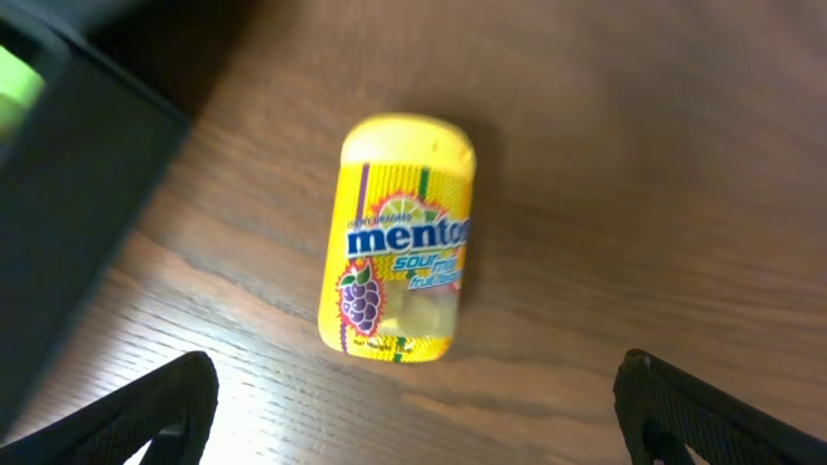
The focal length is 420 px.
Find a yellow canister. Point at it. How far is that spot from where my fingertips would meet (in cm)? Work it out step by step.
Where the fingertips would meet: at (408, 384), depth ~ 9.5 cm
Yellow canister: at (389, 305), depth ~ 15.2 cm
Forward = object depth - fingertip depth = 15.2 - 9.5 = 5.7 cm
Right of the fingertips ~ -0.7 cm
Down from the fingertips ~ -0.8 cm
Total distance = sqrt(forward**2 + right**2 + down**2) = sqrt(5.7**2 + (-0.7)**2 + (-0.8)**2) = 5.8 cm
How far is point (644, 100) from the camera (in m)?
0.223
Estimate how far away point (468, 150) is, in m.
0.170
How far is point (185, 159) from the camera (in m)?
0.210
